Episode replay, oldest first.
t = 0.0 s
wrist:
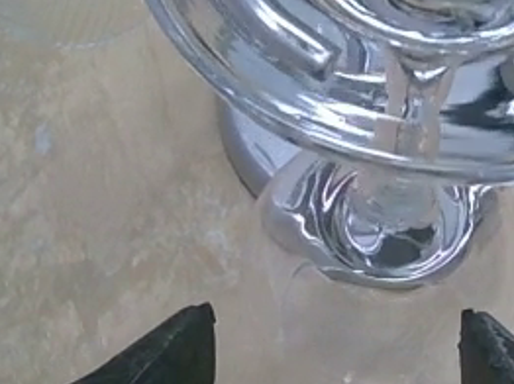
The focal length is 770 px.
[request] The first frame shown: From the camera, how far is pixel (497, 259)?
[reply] ~32.3 cm
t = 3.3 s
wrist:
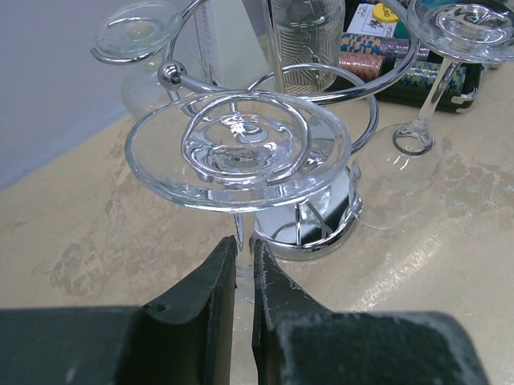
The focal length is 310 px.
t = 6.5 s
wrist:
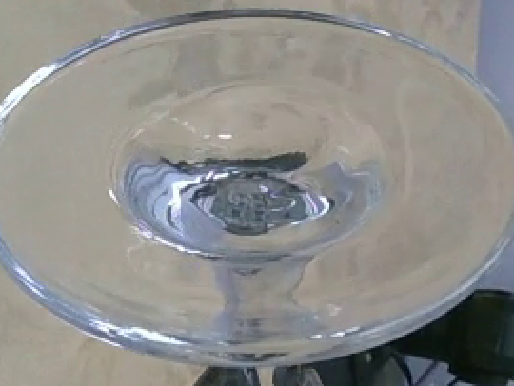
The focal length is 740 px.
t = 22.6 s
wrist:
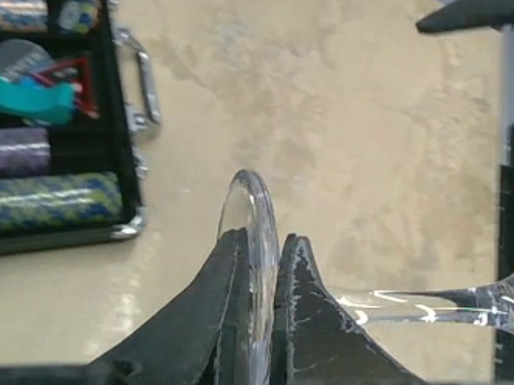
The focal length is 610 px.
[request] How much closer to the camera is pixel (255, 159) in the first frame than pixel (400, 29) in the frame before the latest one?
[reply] 33.5 cm
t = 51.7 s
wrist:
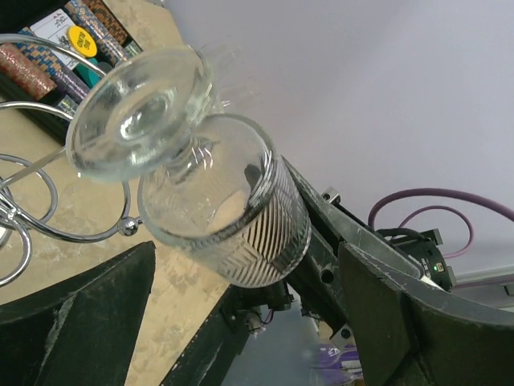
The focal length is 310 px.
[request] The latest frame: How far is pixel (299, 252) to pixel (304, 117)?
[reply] ~73.9 cm
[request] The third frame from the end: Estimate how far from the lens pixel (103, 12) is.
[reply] ~35.8 cm
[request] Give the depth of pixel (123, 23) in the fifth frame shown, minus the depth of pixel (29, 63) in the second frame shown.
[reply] 25.3 cm
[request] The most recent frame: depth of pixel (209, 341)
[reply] ~61.1 cm
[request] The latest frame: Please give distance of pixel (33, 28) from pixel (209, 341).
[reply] ~59.6 cm
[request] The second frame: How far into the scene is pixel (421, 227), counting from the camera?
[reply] ~35.0 cm
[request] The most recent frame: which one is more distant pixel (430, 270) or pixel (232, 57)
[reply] Pixel (232, 57)
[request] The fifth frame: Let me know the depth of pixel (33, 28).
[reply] ~44.3 cm
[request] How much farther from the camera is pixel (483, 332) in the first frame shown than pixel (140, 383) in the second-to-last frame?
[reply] 5.8 cm
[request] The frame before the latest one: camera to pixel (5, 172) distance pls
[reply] ~46.1 cm
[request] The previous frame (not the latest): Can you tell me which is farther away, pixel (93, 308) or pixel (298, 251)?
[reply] Pixel (93, 308)
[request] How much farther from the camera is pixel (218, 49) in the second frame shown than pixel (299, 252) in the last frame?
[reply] 19.8 cm
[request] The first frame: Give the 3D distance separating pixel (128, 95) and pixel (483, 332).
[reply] ~28.0 cm
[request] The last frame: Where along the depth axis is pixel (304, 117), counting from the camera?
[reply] ~86.0 cm
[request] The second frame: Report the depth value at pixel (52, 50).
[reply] ~42.3 cm
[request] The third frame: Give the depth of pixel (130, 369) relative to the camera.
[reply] ~40.1 cm
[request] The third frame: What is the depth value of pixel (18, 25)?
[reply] ~31.7 cm
